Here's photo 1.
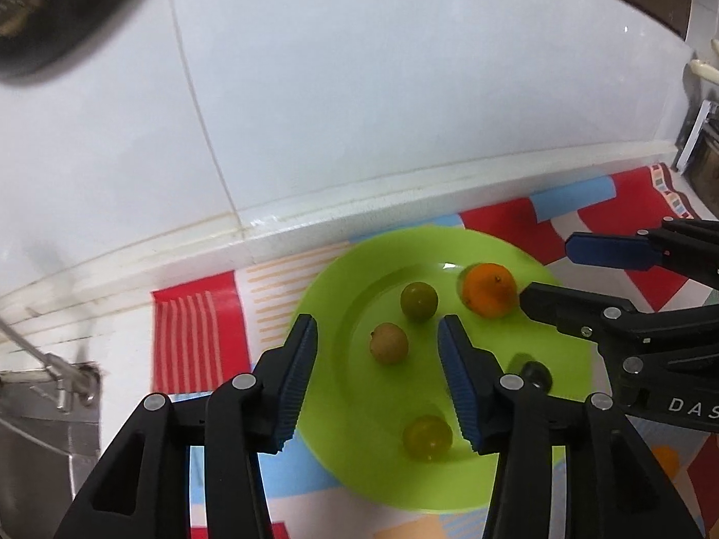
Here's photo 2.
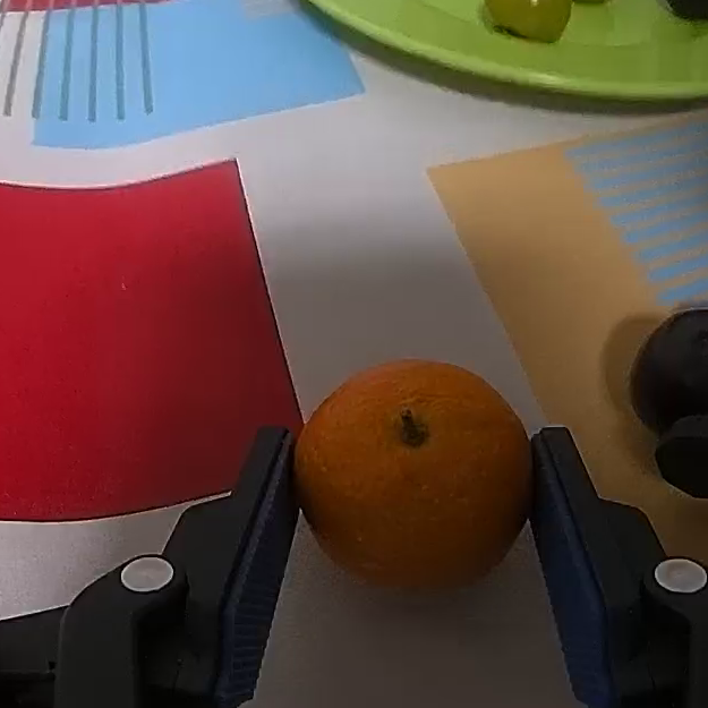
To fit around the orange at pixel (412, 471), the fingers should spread 0.037 m.
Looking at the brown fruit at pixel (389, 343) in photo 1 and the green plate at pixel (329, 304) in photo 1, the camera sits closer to the brown fruit.
